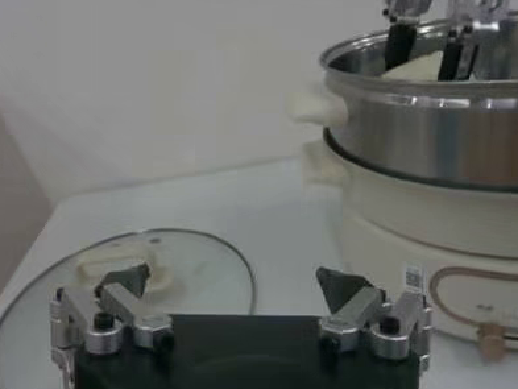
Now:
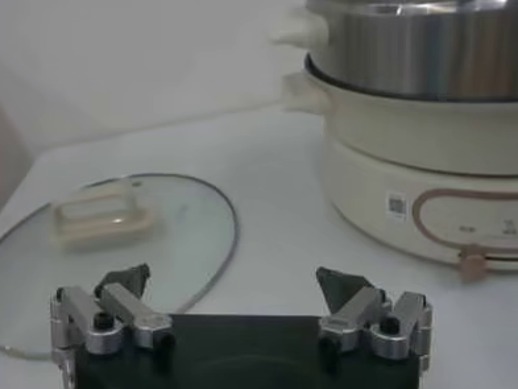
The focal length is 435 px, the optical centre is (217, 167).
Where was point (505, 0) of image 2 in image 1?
[515, 101]
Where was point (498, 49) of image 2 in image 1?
[511, 144]
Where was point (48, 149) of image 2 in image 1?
[68, 197]
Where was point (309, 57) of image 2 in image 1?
[327, 130]
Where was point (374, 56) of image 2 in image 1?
[391, 140]
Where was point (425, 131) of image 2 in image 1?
[441, 212]
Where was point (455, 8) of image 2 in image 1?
[468, 104]
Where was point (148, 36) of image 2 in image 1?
[169, 92]
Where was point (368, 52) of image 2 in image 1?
[385, 135]
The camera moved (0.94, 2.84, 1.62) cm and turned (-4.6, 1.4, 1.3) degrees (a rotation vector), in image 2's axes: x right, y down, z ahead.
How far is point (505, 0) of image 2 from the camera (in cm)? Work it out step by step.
In image 1: (515, 101)
Lens distortion: small
With the camera's turn undone = (515, 101) rotated by (4.6, -1.4, -1.3) degrees = (502, 59)
Disparity in y = 59 - 0 = 59 px
Pixels from centre = 59 - 167 = -108 px
Depth = (focal length × move down - pixels from centre × move ahead) / disparity = (435 × 2.84 - (-108) × 1.62) / 59 = (1235.4 - (-174.96)) / 59 = 1410.36 / 59 = 23.9 cm
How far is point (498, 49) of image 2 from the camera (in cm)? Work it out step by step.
In image 1: (511, 144)
Lens distortion: small
With the camera's turn undone = (511, 144) rotated by (4.6, -1.4, -1.3) degrees = (497, 103)
Disparity in y = 103 - 49 = 54 px
Pixels from centre = 103 - 167 = -64 px
Depth = (focal length × move down - pixels from centre × move ahead) / disparity = (435 × 2.84 - (-64) × 1.62) / 54 = (1235.4 - (-103.68)) / 54 = 1339.08 / 54 = 24.8 cm
